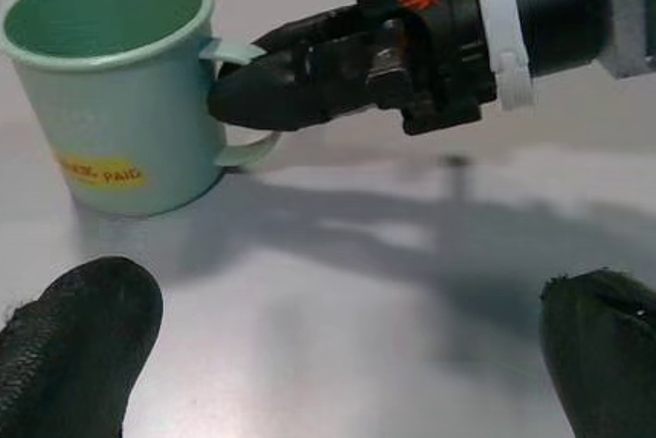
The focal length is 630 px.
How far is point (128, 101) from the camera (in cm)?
24.2
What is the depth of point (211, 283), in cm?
26.2
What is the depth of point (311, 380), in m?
0.23
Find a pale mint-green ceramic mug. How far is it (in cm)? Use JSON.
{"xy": [96, 29], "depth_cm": 29.0}
